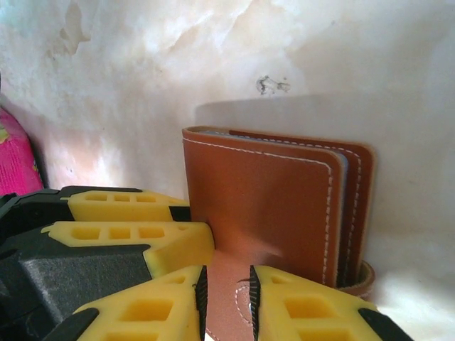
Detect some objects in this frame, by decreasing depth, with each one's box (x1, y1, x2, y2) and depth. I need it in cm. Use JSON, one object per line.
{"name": "bright pink bag", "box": [0, 108, 43, 195], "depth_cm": 28.5}
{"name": "brown leather wallet", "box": [183, 126, 375, 341], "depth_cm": 8.7}

